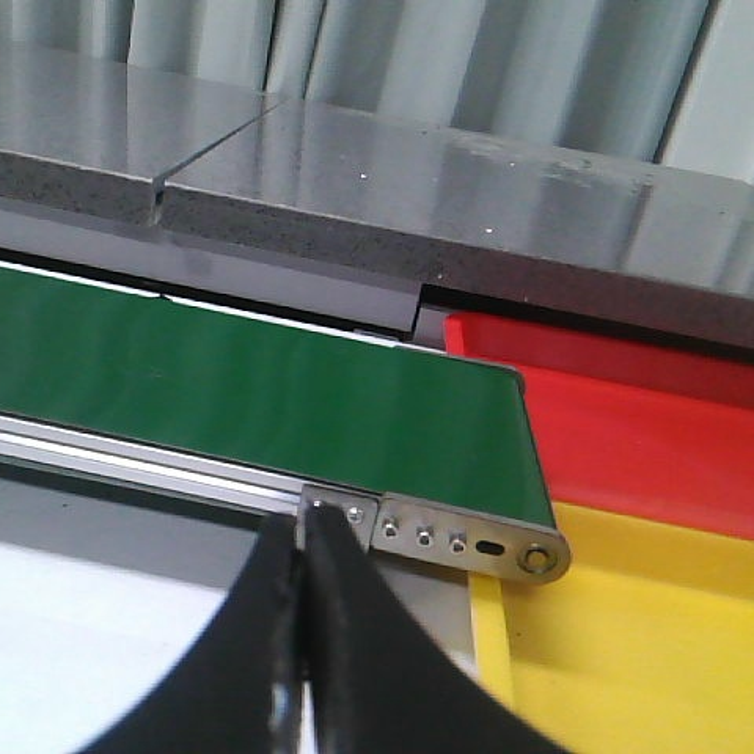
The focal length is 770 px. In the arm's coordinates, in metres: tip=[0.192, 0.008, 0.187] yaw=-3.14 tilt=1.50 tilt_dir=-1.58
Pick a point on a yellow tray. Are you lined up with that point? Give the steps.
Yellow tray: at (647, 630)
Spot straight below the gripper: below the image
Offset right in the image: about 0.189 m
Offset up in the image: about 0.193 m
Image right, in the arm's axes = (cos(yaw), sin(yaw)) = (cos(-3.14), sin(-3.14)) = (-1.000, -0.002)
Image up, in the arm's axes = (-sin(yaw), cos(yaw)) = (0.002, -1.000)
Move = offset right * image right + offset up * image up = 0.189 * (-1.000, -0.002) + 0.193 * (0.002, -1.000) = (-0.189, -0.193) m
Target = tip + move = (0.192, 0.008) + (-0.189, -0.193) = (0.003, -0.185) m
Length of the move = sqrt((-0.189)^2 + (-0.193)^2) = 0.270 m
Lined up (within 0.02 m)? 0.270 >= 0.02, so no
